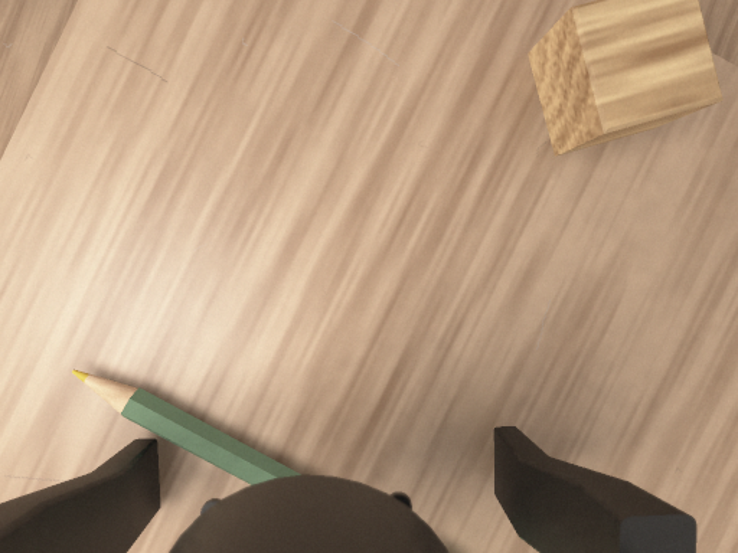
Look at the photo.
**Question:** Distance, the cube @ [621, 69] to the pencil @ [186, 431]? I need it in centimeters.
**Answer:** 15.9 centimeters

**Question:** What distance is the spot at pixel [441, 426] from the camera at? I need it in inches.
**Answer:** 6.9 inches

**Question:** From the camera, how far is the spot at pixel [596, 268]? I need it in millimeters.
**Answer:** 177 millimeters

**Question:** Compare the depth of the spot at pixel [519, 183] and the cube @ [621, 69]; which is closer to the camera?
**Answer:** the cube @ [621, 69]

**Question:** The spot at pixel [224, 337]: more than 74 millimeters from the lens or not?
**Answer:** yes

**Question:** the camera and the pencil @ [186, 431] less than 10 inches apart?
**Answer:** yes

